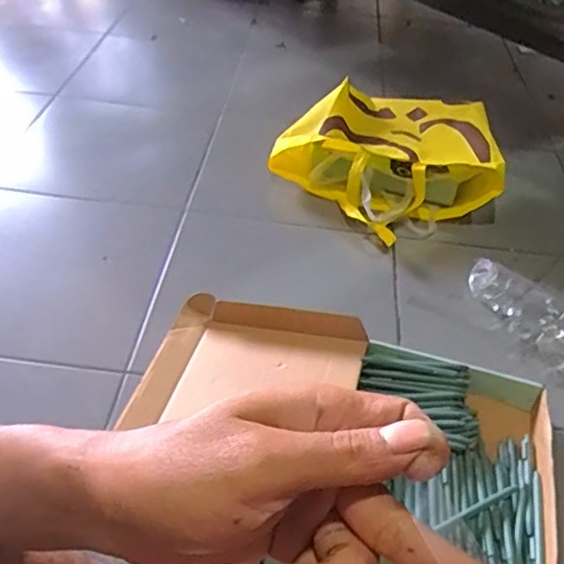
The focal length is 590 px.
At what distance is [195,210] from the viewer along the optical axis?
1154mm

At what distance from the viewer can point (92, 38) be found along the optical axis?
1.788 meters

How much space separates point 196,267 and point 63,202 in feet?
0.929

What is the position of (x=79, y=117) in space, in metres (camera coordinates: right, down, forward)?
(-0.475, -0.385, 1.395)

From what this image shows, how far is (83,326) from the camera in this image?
94.6cm

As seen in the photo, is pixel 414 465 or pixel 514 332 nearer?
pixel 414 465

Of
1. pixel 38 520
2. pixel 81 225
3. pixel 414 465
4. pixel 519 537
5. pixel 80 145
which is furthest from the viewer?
pixel 80 145

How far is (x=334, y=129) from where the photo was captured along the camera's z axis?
1.272 metres

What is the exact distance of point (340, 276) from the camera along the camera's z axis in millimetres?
1075

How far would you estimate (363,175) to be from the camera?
1113 mm

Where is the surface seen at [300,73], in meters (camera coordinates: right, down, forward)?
(0.050, -0.578, 1.661)

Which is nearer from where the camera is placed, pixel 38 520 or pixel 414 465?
pixel 414 465

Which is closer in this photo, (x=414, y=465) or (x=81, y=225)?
(x=414, y=465)

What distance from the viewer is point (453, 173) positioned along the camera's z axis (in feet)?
3.838

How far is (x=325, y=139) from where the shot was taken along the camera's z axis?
3.893 feet

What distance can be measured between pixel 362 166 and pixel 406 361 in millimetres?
449

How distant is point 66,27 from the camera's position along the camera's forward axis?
179.3 centimetres

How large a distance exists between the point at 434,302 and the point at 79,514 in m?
0.860

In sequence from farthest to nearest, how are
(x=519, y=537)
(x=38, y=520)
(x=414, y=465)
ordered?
(x=519, y=537) → (x=38, y=520) → (x=414, y=465)

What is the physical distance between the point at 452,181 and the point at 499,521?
26.72 inches

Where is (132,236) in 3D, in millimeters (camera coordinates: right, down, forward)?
(-271, -83, 1076)

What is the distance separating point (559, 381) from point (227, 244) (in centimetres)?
60.5

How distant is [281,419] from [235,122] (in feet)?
4.235
